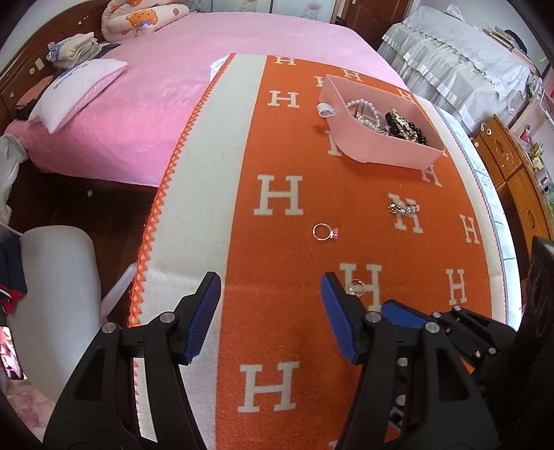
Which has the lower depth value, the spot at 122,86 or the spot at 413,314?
The spot at 413,314

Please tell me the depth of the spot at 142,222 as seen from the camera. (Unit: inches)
Approximately 32.0 inches

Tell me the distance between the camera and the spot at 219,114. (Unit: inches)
Approximately 9.6 inches

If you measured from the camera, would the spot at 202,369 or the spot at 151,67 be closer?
The spot at 202,369

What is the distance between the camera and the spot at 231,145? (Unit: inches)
Approximately 8.7 inches

